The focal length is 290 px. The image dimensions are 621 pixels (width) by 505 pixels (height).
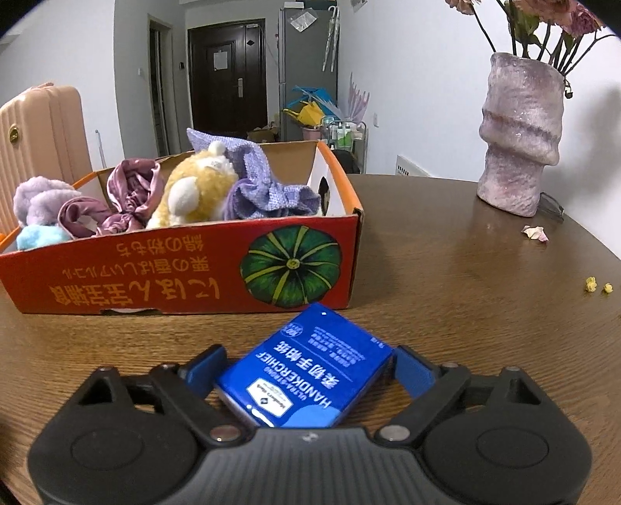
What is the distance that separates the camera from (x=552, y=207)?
35.9 centimetres

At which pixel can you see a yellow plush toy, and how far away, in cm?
(193, 188), 15.3 cm

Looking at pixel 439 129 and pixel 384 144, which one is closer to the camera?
pixel 439 129

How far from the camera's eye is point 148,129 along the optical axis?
7.965 feet

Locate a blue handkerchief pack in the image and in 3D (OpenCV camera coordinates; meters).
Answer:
(307,368), at (-0.002, 0.039, 0.125)

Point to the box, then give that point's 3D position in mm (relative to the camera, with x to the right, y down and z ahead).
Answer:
(175, 280), at (-84, 0, 165)

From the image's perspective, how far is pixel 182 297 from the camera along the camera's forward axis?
17.4 cm

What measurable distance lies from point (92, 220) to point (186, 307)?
4.64 inches

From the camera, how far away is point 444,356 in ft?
0.524

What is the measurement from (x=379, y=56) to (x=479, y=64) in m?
0.951

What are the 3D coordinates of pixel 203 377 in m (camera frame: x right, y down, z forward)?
(-0.045, 0.041, 0.112)

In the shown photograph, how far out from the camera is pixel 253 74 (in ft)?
11.332

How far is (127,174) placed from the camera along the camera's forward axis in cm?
18.8

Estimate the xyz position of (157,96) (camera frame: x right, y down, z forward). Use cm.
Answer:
(-183.8, -218.9, 256.9)

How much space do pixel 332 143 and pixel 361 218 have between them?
1750 millimetres

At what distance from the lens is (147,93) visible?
2.233m

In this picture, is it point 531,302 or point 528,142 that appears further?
point 528,142

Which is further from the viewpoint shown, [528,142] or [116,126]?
[116,126]

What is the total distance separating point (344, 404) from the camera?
0.373 feet

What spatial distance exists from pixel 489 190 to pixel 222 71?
4.505 meters
